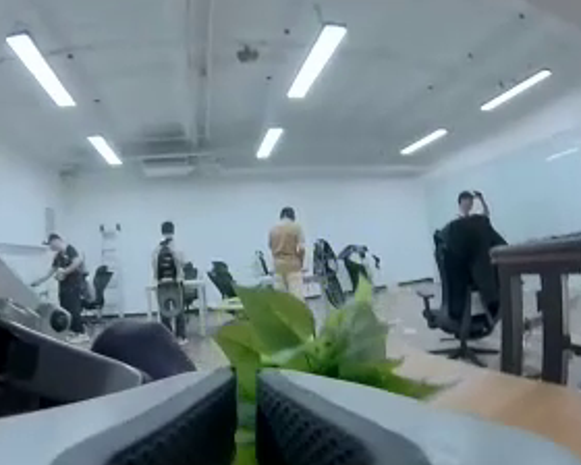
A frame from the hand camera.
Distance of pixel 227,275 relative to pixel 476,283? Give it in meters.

2.90 meters

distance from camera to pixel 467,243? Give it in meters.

2.02 meters

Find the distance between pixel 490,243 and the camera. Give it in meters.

1.98 meters

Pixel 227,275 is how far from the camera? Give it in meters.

4.02 meters

